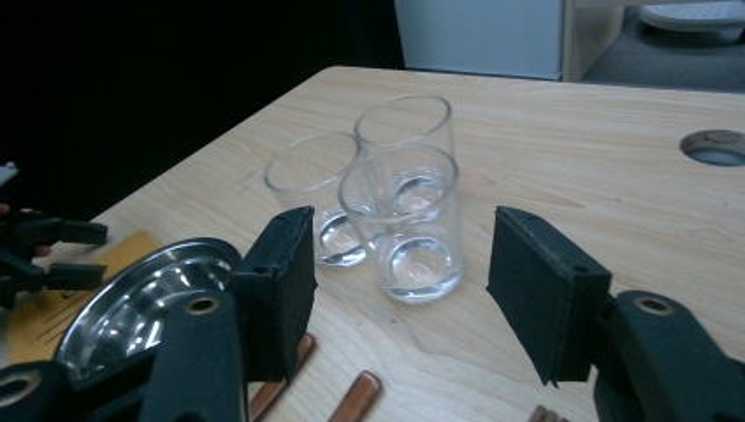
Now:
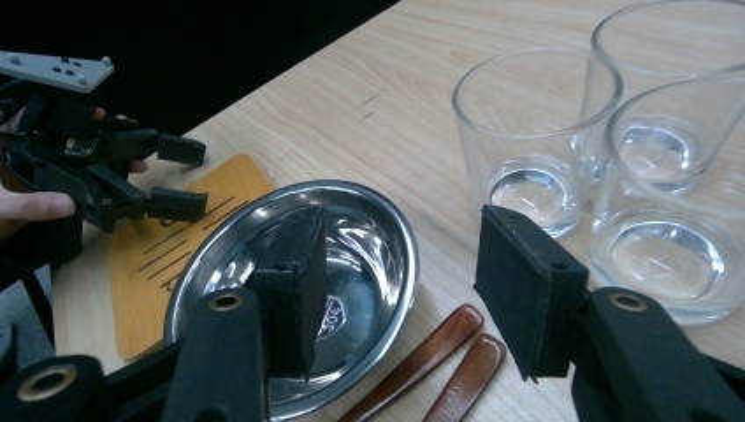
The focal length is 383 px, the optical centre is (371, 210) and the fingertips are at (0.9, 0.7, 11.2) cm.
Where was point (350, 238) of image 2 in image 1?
[215, 279]
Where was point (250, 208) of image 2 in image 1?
[131, 268]
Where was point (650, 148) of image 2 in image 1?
[421, 190]
